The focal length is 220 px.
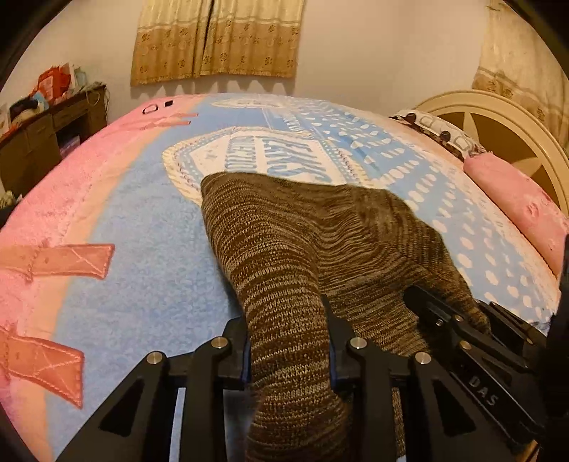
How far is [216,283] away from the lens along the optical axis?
0.535ft

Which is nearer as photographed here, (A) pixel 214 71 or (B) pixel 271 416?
(B) pixel 271 416

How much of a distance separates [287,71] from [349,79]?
0.59 metres

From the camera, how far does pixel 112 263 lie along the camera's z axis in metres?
0.15

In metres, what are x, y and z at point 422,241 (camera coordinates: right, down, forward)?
(0.114, -0.003, 0.156)

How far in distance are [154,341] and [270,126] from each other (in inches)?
19.54

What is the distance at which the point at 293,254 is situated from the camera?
0.11 metres

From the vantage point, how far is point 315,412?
61 mm

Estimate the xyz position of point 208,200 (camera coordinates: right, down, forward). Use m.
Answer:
(-0.057, -0.033, 0.153)

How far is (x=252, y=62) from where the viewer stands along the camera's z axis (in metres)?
1.33

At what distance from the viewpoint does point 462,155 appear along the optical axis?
2.327 feet

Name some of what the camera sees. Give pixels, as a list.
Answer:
- brown knitted garment (306, 235)

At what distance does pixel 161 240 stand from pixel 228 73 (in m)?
1.88

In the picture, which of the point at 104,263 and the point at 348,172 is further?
the point at 348,172

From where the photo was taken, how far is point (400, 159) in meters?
0.45

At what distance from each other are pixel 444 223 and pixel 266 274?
0.32 metres

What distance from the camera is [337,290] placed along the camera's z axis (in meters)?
0.14

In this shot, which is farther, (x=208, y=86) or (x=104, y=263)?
(x=208, y=86)
